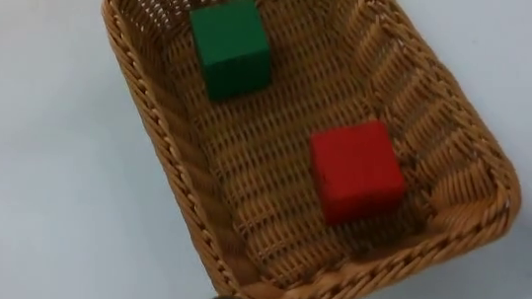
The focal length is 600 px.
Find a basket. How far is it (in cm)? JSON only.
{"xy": [158, 109], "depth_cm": 41.2}
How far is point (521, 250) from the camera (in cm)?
41.2
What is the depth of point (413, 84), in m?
0.413
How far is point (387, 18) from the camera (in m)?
0.420
